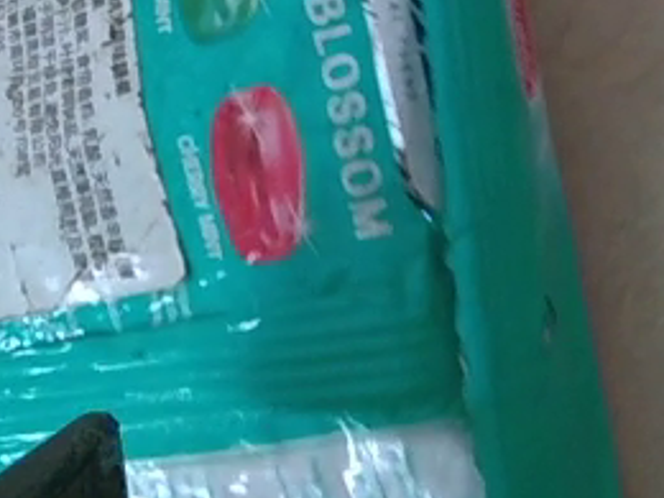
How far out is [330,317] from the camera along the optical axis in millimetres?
105

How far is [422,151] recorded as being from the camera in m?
0.097

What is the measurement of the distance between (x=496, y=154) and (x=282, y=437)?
0.039 metres

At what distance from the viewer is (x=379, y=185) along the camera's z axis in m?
0.099

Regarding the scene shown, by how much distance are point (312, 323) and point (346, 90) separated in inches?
0.95

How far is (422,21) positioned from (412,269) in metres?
0.024

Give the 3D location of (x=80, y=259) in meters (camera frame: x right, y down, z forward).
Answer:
(-0.028, 0.001, 0.117)

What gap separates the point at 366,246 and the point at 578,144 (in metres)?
0.031

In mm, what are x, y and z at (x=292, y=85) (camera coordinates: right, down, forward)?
(-4, -17, 102)

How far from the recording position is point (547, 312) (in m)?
0.099

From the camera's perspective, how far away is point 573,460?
0.104 m

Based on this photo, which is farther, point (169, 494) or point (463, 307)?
point (169, 494)

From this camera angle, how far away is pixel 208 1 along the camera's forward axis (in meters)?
0.105

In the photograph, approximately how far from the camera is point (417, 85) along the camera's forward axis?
97 mm

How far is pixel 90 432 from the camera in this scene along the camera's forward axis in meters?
0.093

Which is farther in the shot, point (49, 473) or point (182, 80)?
point (182, 80)

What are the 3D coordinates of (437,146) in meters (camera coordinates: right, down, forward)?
(0.010, -0.010, 0.095)

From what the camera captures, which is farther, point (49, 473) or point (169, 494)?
point (169, 494)

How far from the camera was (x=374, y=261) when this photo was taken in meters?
0.102

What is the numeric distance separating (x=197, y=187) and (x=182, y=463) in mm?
31
